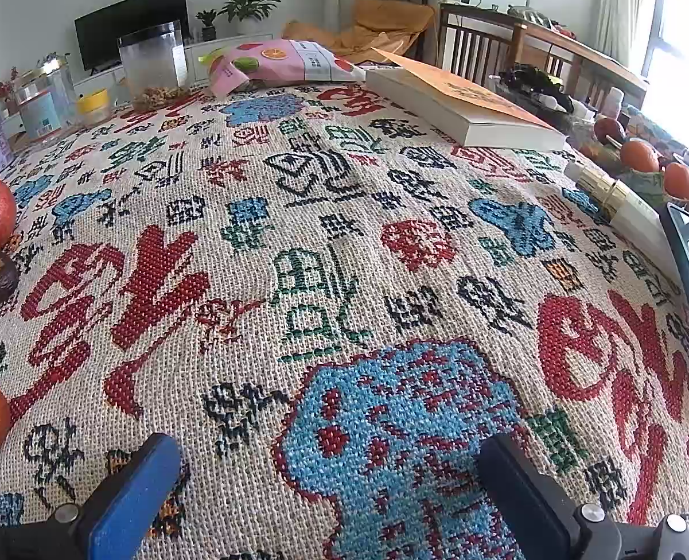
What's the distance from my viewpoint to the spot at pixel (183,548)?
=> 7.5cm.
What's the z-distance of the spot at pixel (446,298) from the camera?
=> About 14.8cm from the camera.
Camera distance of the spot at pixel (508,459)?
=> Close to 8.2cm.
